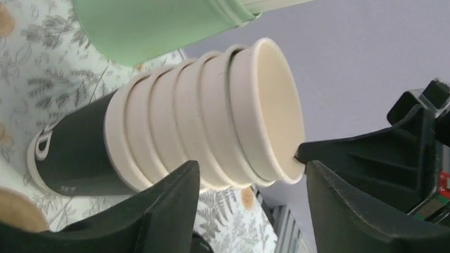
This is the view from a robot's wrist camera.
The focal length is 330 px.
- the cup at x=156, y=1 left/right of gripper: left
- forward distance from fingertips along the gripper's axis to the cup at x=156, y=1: 18.0cm
